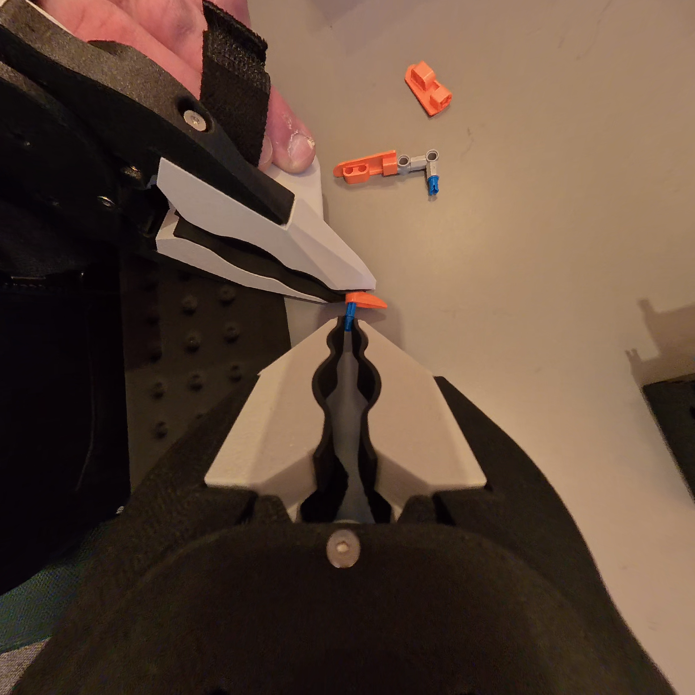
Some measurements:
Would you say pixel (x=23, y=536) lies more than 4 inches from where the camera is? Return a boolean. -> True
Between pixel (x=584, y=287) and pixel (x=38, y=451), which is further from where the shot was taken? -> pixel (x=38, y=451)
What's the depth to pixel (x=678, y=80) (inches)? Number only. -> 6.0
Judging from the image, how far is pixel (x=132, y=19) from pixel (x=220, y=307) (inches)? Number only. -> 4.2
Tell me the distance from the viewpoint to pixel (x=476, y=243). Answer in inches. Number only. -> 6.3
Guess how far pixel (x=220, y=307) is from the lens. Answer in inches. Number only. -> 6.4
